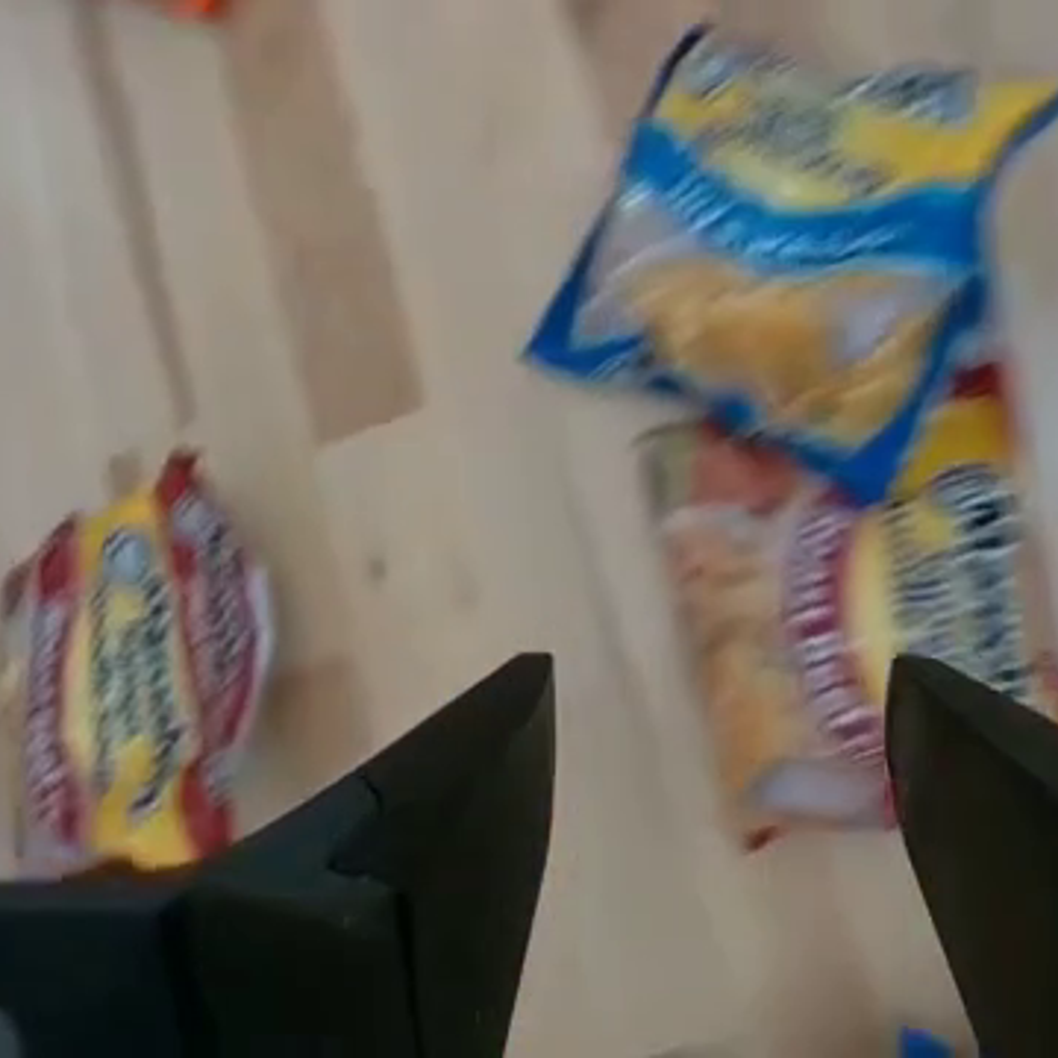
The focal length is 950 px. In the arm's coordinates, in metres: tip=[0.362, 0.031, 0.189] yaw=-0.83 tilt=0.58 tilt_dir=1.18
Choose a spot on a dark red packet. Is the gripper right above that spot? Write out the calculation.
Dark red packet: pixel (865, 636)
Where the gripper would land: (833, 690)
Error right in the image ~ 0.009 m
Error up in the image ~ 0.015 m
Image right, in the arm's axes = (cos(yaw), sin(yaw)) = (cos(-0.83), sin(-0.83)) = (0.675, -0.738)
Image up, in the arm's axes = (-sin(yaw), cos(yaw)) = (0.738, 0.675)
Move = error right * image right + error up * image up = 0.009 * (0.675, -0.738) + 0.015 * (0.738, 0.675) = (0.017, 0.003) m
Goal = tip + move = (0.362, 0.031) + (0.017, 0.003) = (0.379, 0.034) m
Distance to move = sqrt(0.017**2 + 0.003**2) = 0.017 m
Lined up (within 0.02 m)? 0.017 < 0.02, so yes
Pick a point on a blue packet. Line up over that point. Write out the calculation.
Blue packet: pixel (789, 251)
Where the gripper would land: (833, 690)
Error right in the image ~ -0.007 m
Error up in the image ~ 0.117 m
Image right, in the arm's axes = (cos(yaw), sin(yaw)) = (cos(-0.83), sin(-0.83)) = (0.675, -0.738)
Image up, in the arm's axes = (-sin(yaw), cos(yaw)) = (0.738, 0.675)
Move = error right * image right + error up * image up = -0.007 * (0.675, -0.738) + 0.117 * (0.738, 0.675) = (0.082, 0.084) m
Goal = tip + move = (0.362, 0.031) + (0.082, 0.084) = (0.444, 0.115) m
Distance to move = sqrt(0.082**2 + 0.084**2) = 0.117 m
Lined up before the move (within 0.02 m)? 0.117 >= 0.02, so no
